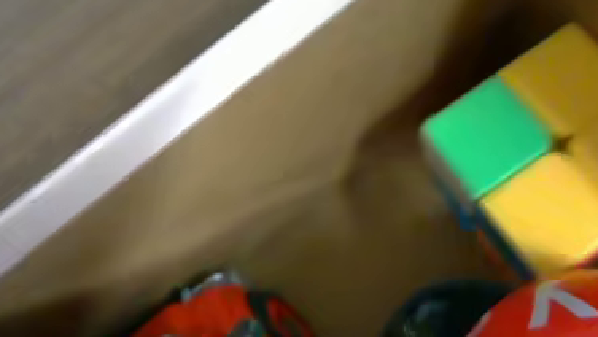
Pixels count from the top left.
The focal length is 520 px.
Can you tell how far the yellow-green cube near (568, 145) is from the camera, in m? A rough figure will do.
0.12

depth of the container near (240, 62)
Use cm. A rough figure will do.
11

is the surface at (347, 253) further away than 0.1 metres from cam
Yes

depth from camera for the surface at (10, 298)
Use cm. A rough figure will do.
12

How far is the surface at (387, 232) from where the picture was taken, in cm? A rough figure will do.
18

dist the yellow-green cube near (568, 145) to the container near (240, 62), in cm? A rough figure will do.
8

